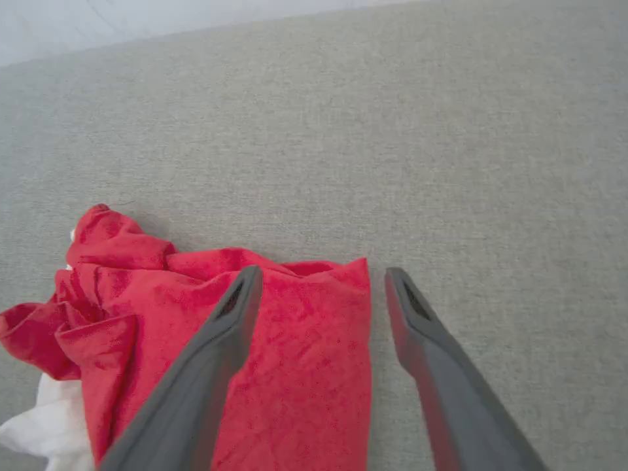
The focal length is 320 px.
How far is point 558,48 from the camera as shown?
249 millimetres

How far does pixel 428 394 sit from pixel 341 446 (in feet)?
0.347

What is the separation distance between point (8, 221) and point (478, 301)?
0.369 meters

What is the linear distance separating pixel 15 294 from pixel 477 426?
1.034 feet

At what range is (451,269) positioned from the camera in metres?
0.187

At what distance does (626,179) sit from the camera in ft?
0.626

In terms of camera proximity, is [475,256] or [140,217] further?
[140,217]

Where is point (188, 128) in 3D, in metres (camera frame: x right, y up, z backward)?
(-0.107, 0.091, -0.276)

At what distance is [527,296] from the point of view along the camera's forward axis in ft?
0.574

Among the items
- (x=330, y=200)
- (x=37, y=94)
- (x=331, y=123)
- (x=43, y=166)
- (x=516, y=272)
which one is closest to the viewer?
(x=516, y=272)

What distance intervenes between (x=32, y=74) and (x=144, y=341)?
441mm

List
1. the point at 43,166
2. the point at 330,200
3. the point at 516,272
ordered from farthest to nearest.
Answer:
the point at 43,166
the point at 330,200
the point at 516,272

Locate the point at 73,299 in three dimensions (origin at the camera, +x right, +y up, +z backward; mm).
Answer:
(-142, -38, -191)

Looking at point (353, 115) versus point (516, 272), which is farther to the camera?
point (353, 115)

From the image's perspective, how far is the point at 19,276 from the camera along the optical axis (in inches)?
9.72

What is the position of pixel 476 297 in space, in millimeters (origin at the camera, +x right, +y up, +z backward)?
(92, -35, -179)

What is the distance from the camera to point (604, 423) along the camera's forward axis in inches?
5.93

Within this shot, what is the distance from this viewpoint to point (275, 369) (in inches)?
6.40

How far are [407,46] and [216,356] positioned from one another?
0.978 feet

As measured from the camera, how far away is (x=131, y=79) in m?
0.336

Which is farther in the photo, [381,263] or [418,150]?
[418,150]

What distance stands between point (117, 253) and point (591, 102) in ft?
1.105

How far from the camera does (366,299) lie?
0.174 metres
